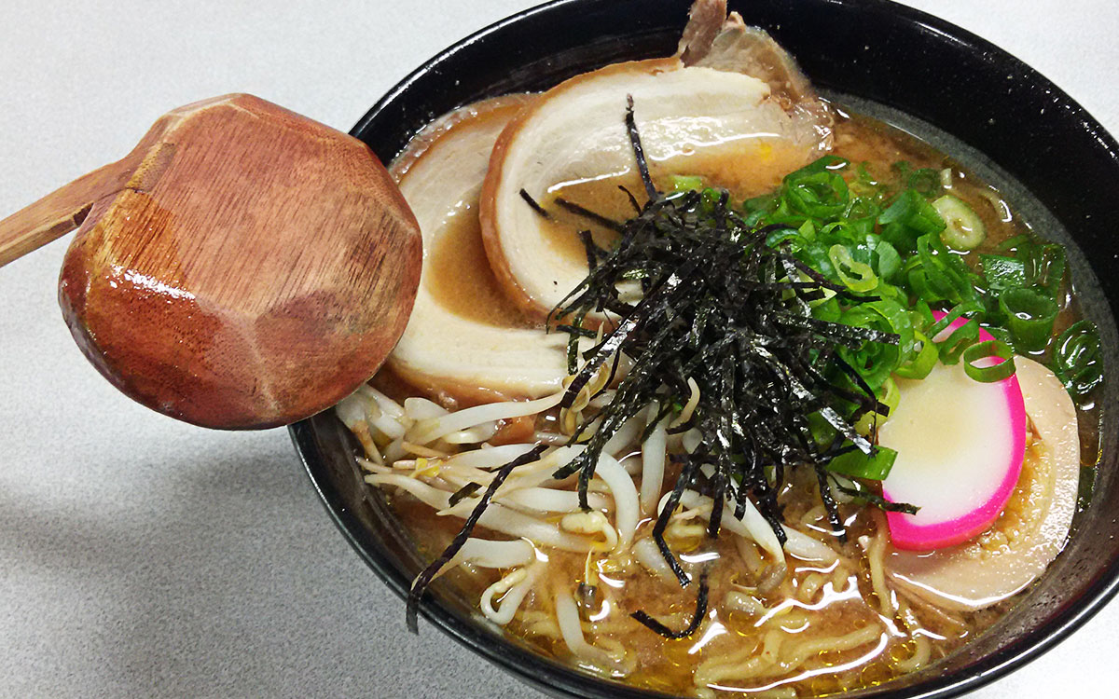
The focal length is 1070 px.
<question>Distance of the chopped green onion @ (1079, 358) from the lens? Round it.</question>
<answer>about 26 cm</answer>
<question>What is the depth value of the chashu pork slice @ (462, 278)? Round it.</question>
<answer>about 27 cm</answer>
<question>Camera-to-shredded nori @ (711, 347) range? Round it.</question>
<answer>about 23 cm</answer>
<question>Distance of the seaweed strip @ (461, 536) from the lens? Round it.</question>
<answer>about 22 cm</answer>
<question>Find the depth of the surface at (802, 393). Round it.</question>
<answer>about 23 cm</answer>
